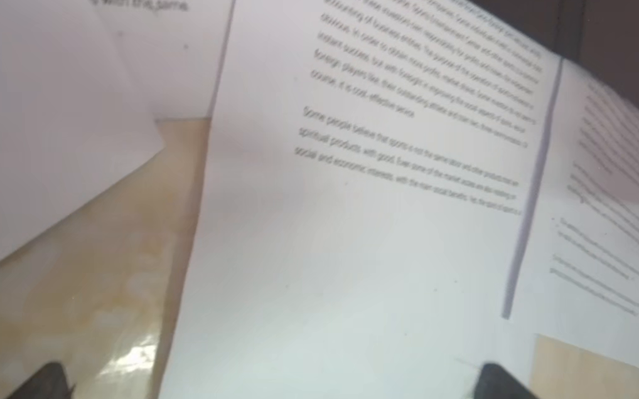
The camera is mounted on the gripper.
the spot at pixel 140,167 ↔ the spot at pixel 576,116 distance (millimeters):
242
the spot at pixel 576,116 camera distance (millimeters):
253
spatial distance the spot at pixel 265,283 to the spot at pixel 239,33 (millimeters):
76
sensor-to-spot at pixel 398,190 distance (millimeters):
174
